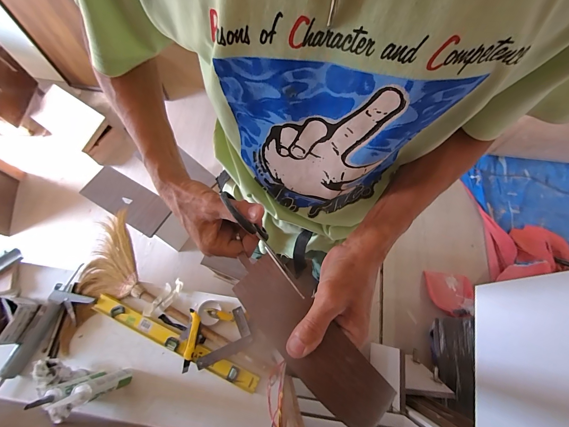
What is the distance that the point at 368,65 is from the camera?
0.602 ft

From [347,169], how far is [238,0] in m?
0.163

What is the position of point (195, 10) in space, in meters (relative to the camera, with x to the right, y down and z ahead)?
(-0.061, -0.140, 0.191)

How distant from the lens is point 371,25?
16.3cm

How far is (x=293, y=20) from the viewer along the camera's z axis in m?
0.172

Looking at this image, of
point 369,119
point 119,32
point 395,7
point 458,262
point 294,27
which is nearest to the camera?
point 395,7

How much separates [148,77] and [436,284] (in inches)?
79.78

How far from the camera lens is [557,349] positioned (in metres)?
0.570

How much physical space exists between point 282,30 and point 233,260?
1253 millimetres

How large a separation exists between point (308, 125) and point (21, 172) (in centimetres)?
268.9

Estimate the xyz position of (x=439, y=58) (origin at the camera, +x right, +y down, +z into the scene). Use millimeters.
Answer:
(96, -96, 171)

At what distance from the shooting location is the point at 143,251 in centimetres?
179.9

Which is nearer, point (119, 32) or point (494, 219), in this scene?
point (119, 32)

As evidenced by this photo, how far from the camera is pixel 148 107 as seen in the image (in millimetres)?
340

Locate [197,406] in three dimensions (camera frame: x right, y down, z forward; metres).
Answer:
(-0.275, 0.607, 0.871)

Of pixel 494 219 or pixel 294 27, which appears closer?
pixel 294 27

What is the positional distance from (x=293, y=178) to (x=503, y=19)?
208 mm

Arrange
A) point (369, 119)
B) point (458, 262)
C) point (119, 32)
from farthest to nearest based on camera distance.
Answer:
point (458, 262) → point (119, 32) → point (369, 119)

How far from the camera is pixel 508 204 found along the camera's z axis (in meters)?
2.020

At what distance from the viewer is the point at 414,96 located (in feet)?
0.636

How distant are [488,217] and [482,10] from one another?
231.7 cm

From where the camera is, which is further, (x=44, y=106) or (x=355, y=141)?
(x=44, y=106)

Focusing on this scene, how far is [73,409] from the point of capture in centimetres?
81.6
